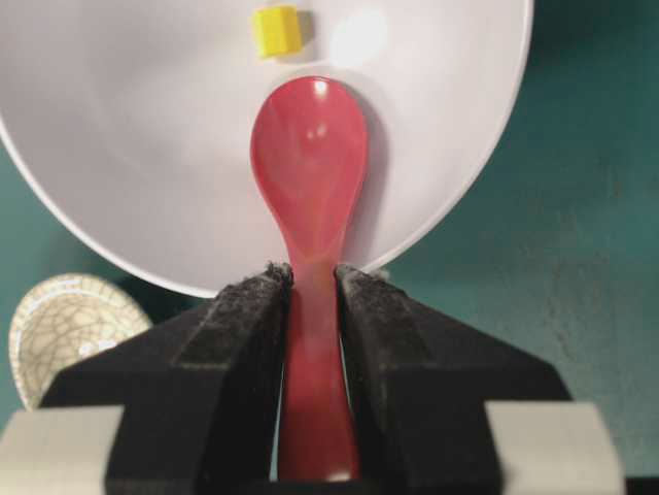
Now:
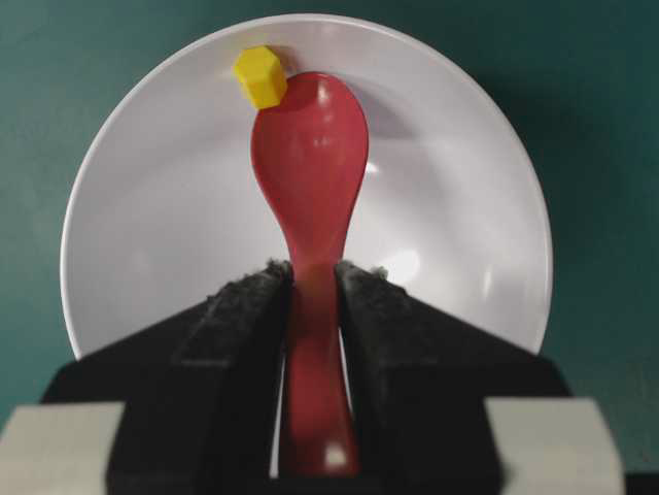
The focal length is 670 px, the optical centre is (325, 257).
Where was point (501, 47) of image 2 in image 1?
out of view
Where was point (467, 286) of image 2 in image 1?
[432, 56]
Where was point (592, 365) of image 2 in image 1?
[557, 157]
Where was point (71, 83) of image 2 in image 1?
out of view
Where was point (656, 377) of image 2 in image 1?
[622, 172]
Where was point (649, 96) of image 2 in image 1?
out of view
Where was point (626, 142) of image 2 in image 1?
out of view
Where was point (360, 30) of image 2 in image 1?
out of view
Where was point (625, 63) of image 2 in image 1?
out of view
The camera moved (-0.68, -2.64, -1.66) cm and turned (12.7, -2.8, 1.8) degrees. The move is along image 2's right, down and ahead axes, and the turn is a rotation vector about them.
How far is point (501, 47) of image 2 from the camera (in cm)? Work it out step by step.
In image 1: out of view, so can't triangulate
Depth by eye ≈ 25.7 cm
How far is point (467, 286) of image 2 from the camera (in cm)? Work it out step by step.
In image 1: (432, 56)
Lens distortion: small
Without the rotation = (432, 56) rotated by (-12.7, 2.8, -1.8) degrees = (457, 206)
Shift in y = 206 - 286 = -80 px
Pixels from centre = 206 - 257 = -51 px
Depth = (focal length · move down - pixels from centre · move ahead) / shift = (670 · (-2.64) - (-51) · (-1.66)) / (-80) = (-1768.8 - 84.66) / (-80) = -1853.46 / (-80) = 23.2 cm
